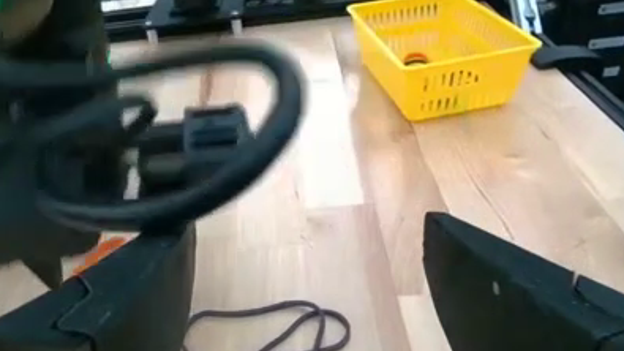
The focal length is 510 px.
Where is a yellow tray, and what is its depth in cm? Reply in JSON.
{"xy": [432, 43], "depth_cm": 52.4}
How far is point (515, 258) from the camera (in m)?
0.08
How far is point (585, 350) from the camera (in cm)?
6.0
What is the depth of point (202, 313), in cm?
28.4
